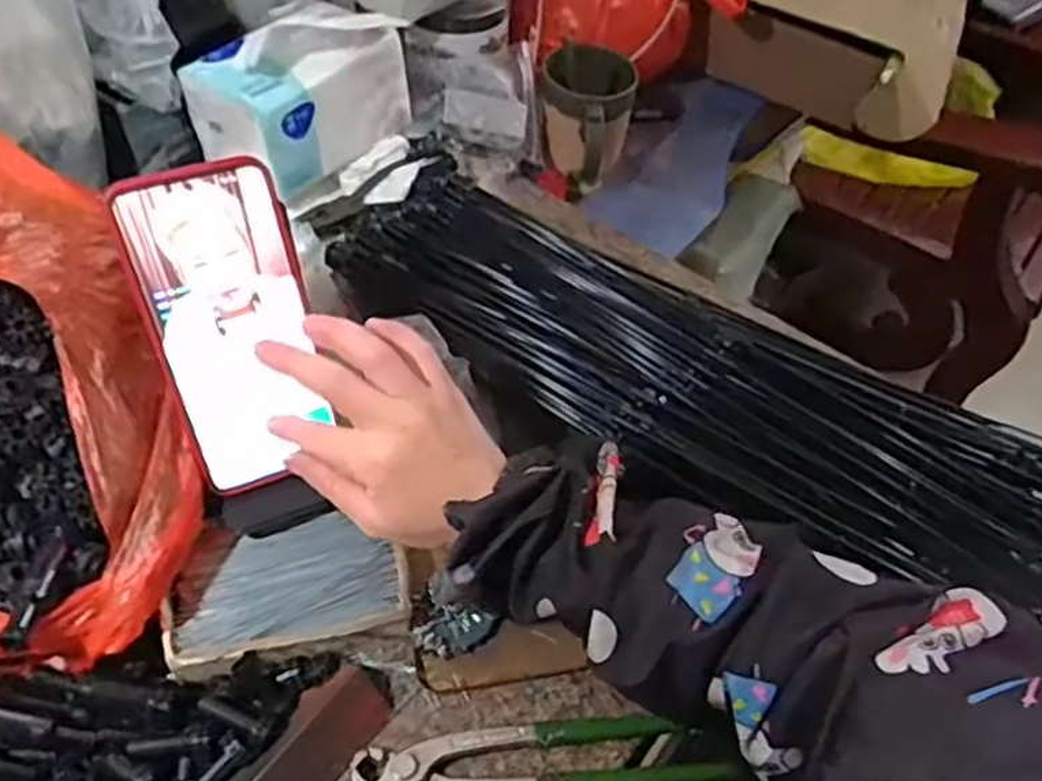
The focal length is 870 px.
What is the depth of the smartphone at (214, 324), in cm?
43.9
